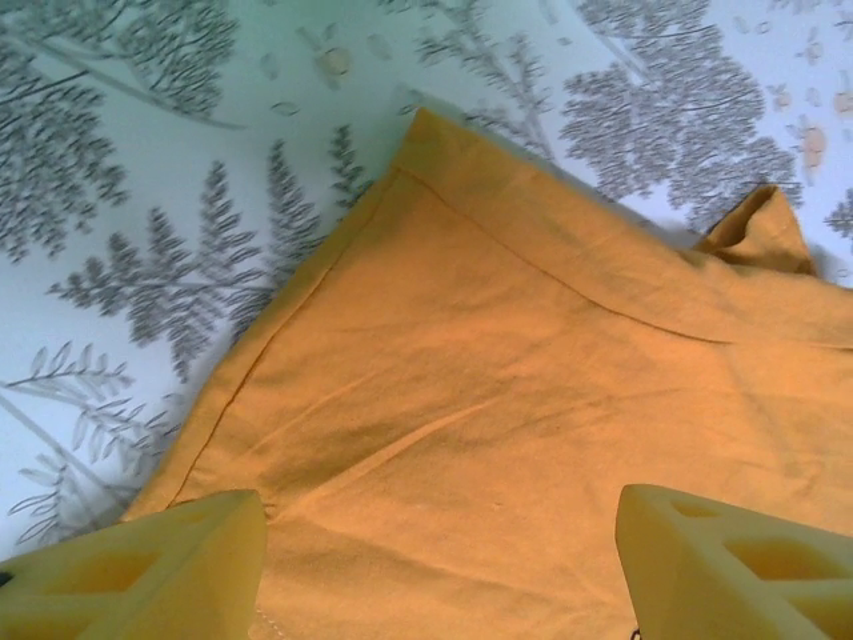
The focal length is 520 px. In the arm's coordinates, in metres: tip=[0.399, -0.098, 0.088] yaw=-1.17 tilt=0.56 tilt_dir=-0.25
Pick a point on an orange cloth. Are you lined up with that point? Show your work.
Orange cloth: pixel (489, 356)
Spot straight below the gripper: (357, 430)
Offset right in the picture ~ 0.045 m
Offset up in the picture ~ 0.021 m
Picture right, in the arm's axes = (cos(yaw), sin(yaw)) = (cos(-1.17), sin(-1.17)) = (0.390, -0.921)
Picture up, in the arm's axes = (-sin(yaw), cos(yaw)) = (0.921, 0.390)
Move = offset right * picture right + offset up * picture up = 0.045 * (0.390, -0.921) + 0.021 * (0.921, 0.390) = (0.037, -0.033) m
Target = tip + move = (0.399, -0.098) + (0.037, -0.033) = (0.436, -0.131) m
Distance to move = sqrt(0.037**2 + (-0.033)**2) = 0.050 m
Lined up (within 0.02 m)? 0.050 >= 0.02, so no
